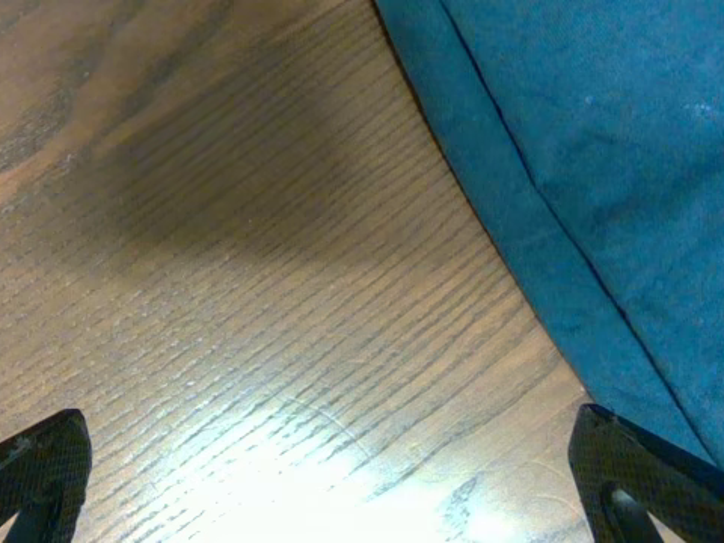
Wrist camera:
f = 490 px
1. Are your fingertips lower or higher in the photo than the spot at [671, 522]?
higher
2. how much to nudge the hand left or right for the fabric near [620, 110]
right by 10.9 cm
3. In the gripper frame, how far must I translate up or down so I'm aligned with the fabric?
up by 5.0 cm
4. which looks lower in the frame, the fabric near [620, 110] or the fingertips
the fingertips
